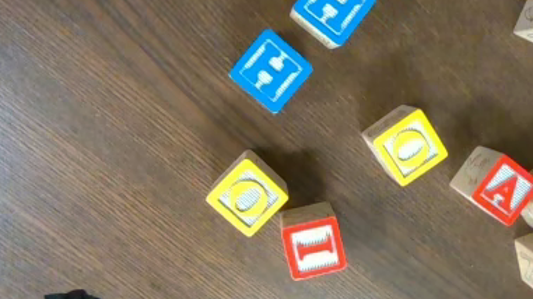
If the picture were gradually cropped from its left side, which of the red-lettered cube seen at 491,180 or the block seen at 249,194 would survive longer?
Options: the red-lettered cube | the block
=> the red-lettered cube
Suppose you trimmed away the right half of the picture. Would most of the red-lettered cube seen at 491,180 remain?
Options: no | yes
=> no
